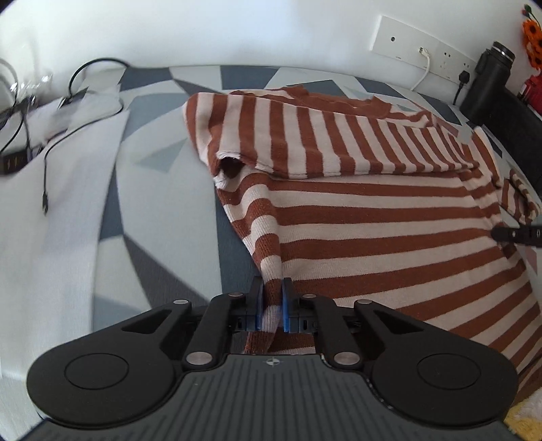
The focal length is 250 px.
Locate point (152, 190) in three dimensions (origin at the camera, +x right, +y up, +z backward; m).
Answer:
(-0.107, 0.030, -0.207)

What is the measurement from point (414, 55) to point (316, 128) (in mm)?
395

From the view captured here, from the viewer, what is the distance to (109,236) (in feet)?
0.58

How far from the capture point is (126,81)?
1.089 feet

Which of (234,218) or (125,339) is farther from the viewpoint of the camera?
(234,218)

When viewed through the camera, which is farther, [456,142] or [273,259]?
[456,142]

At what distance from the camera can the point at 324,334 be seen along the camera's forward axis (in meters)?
0.07

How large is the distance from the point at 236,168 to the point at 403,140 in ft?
0.74

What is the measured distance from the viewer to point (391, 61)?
417 millimetres

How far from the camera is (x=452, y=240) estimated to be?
0.697 feet

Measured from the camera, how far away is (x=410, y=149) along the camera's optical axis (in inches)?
10.96

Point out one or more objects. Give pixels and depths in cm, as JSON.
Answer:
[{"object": "patterned cover", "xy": [162, 189], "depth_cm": 20.9}]

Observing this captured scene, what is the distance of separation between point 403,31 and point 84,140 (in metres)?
0.60

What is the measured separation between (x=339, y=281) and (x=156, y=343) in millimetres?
136

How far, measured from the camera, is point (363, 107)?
33.3 centimetres

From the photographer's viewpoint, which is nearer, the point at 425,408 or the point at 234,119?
the point at 425,408

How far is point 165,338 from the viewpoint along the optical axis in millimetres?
67

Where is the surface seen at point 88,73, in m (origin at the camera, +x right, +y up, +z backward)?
(-0.354, 0.289, -0.323)
